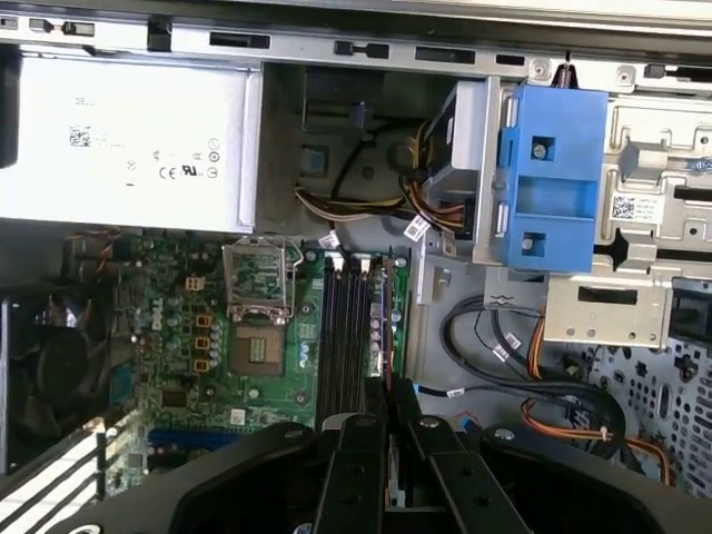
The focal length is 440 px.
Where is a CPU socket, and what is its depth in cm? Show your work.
Position in the image: (258, 324)
Edge pixels: (228, 305), (293, 305)
Apparent size = 293 - 228 = 65 px
Actual size ≈ 5.2 cm
Depth = focal length * actual size / apparent size = 440 * 5.2 / 65 = 35.2 cm
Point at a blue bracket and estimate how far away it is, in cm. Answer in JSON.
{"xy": [551, 178], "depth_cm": 19.8}
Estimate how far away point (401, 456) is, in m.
0.12
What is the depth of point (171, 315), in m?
0.36
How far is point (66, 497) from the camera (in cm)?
32.7
